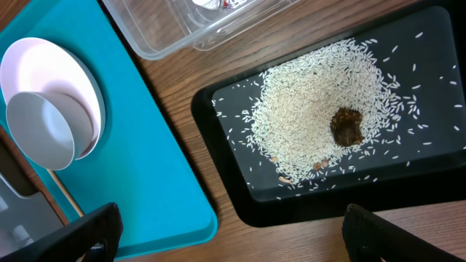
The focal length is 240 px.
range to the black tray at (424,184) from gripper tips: 266 millimetres
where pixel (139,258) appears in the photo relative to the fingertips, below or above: below
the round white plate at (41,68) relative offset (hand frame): 290 millimetres left, then 9 millimetres up, then 287 millimetres forward
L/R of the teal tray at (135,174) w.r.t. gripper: left
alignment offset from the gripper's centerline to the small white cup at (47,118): 300 millimetres left, then 70 millimetres down
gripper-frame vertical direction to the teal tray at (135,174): down
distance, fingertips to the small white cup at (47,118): 416 millimetres
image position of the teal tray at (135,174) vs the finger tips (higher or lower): higher
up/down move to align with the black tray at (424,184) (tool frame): 89 millimetres down
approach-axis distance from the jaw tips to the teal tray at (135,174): 243 millimetres
